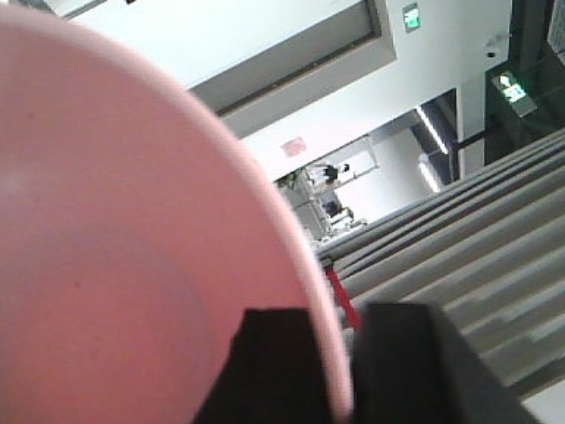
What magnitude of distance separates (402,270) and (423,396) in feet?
12.508

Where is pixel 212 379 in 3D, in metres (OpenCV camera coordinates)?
(-0.015, 0.037, 0.164)

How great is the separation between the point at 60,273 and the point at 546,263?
3680 millimetres

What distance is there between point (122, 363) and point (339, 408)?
0.287ft

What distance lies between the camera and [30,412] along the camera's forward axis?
6.85 inches

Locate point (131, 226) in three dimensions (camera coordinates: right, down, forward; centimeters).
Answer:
(-3.3, 0.3, 16.3)

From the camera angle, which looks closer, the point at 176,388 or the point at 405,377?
the point at 405,377

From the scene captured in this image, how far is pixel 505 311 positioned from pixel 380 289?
2.107 ft

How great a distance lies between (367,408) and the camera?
0.097 m

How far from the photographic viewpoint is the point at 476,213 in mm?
3804

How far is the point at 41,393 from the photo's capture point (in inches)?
6.84

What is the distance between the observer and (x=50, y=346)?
0.172 metres

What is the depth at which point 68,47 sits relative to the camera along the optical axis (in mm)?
120

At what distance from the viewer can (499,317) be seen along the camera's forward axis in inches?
141.52

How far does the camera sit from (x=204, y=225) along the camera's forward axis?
0.151m

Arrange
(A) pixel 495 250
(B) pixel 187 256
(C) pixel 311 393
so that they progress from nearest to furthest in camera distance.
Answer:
(C) pixel 311 393 < (B) pixel 187 256 < (A) pixel 495 250

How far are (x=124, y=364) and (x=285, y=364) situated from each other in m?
0.079

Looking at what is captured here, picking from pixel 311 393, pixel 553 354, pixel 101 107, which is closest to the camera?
pixel 311 393

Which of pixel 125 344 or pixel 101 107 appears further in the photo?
pixel 125 344

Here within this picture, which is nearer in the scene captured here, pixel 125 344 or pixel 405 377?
pixel 405 377

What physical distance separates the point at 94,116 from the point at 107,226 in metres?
0.034

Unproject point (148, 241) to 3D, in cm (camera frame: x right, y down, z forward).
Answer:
(-3.0, 0.6, 16.4)

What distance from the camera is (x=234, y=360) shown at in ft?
0.346
